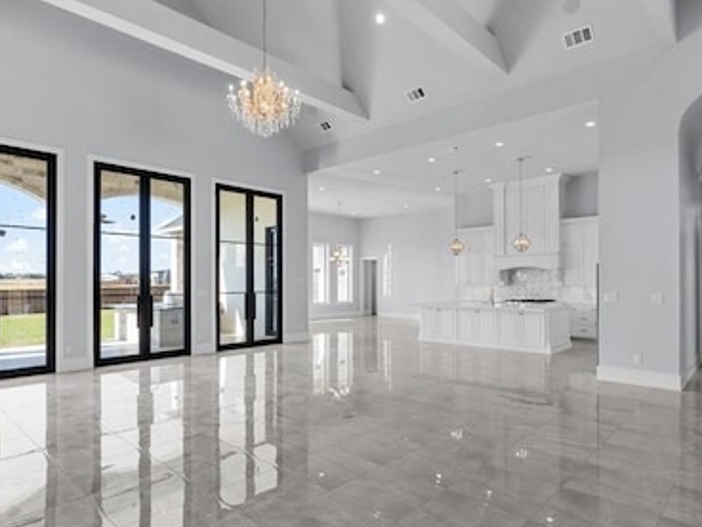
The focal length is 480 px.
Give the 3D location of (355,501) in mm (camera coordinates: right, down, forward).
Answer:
(27, 1406, 2801)

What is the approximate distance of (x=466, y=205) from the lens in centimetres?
1386

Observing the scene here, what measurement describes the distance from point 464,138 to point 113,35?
18.7ft

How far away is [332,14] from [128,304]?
18.4ft

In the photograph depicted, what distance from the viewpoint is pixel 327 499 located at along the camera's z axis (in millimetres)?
2826

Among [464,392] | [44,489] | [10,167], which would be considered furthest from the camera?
[10,167]

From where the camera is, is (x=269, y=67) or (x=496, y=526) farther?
(x=269, y=67)

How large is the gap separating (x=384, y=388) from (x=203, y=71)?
6.46 metres

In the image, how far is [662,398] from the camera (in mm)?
5271

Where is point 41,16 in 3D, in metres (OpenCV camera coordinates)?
(-4.29, -3.40, 6.82)

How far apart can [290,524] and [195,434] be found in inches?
72.4

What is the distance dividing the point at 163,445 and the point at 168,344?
483 cm

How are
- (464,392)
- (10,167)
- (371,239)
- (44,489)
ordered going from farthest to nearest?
1. (371,239)
2. (10,167)
3. (464,392)
4. (44,489)

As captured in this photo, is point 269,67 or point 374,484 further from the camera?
point 269,67

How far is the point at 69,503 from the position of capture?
280 centimetres

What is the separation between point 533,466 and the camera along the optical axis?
330 centimetres

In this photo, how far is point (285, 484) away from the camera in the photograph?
305 centimetres

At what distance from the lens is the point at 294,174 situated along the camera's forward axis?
405 inches

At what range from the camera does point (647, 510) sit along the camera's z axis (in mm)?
2656

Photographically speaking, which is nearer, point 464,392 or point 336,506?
point 336,506

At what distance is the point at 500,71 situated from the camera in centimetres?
678

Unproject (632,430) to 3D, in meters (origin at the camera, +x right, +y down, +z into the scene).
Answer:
(2.43, 1.45, 4.13)

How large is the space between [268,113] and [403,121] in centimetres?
361
